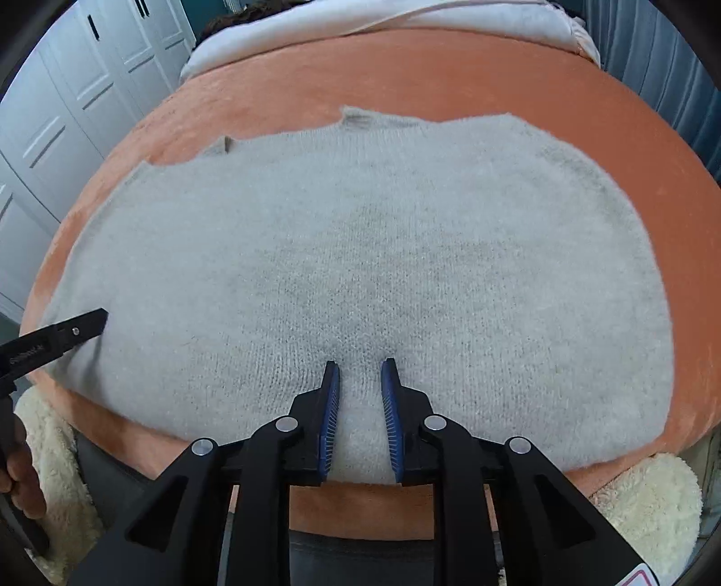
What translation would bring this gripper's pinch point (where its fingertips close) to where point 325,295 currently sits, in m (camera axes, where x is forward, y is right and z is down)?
(0.002, -0.018, -0.040)

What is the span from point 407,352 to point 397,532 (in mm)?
90

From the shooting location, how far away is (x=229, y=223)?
0.16 meters

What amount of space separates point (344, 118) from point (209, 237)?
159 mm

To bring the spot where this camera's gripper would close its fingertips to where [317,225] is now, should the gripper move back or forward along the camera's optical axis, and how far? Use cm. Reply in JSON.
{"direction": "forward", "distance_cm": 2.3}

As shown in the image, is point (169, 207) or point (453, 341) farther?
point (169, 207)

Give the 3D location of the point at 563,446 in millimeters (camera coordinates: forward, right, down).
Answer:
(86, 88, 62)

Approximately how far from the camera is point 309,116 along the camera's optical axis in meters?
0.26

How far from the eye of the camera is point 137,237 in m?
0.18

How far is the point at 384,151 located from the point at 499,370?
0.16 meters

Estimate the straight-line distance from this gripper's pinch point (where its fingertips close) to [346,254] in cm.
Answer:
6.3

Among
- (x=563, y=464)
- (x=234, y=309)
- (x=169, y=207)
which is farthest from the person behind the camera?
(x=169, y=207)

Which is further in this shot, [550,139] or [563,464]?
[550,139]

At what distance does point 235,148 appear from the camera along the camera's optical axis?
0.23 m

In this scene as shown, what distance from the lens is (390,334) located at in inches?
4.67

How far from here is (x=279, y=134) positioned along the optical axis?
0.23m

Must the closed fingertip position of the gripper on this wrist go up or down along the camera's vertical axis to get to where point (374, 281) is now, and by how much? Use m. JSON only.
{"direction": "up", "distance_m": 0.047}

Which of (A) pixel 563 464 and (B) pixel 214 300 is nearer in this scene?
(A) pixel 563 464

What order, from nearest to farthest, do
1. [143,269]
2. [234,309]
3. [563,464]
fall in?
[563,464], [234,309], [143,269]

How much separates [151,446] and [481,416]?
191 mm

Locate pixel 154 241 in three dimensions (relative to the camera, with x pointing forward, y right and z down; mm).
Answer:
(170, -160, -48)

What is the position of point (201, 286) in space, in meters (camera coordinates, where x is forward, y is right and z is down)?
(0.143, -0.092, -0.010)

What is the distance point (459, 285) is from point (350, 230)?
6.4 cm

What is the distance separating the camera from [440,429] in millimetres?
71

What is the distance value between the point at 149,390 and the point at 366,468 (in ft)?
0.41

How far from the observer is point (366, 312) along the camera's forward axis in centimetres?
12.5

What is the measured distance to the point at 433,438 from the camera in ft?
0.23
